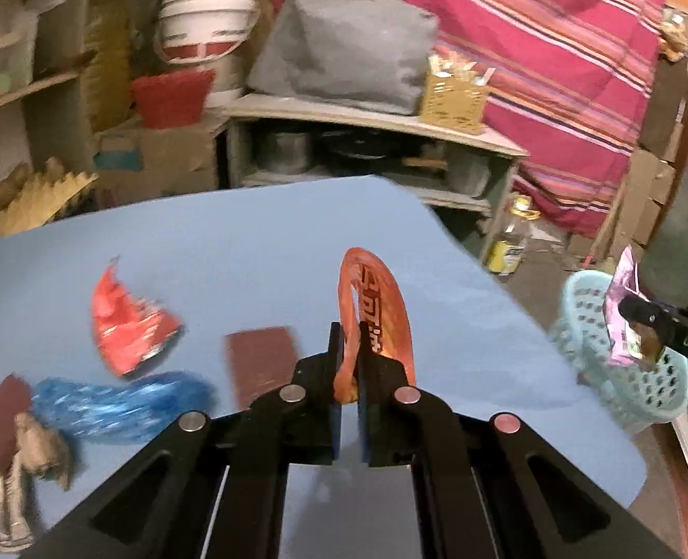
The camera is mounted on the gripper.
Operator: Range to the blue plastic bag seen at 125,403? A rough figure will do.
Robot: approx. 0.15 m
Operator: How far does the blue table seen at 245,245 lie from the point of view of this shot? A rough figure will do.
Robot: approx. 0.34 m
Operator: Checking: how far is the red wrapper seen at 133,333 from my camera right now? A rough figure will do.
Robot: approx. 0.20 m
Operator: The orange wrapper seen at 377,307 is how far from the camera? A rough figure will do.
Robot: approx. 0.13 m
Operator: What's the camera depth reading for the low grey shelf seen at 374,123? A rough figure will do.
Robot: approx. 0.65 m
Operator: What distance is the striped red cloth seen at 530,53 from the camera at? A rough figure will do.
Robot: approx. 0.77 m
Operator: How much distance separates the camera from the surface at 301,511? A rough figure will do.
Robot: approx. 0.15 m
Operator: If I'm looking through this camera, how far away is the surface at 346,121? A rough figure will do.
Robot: approx. 0.65 m
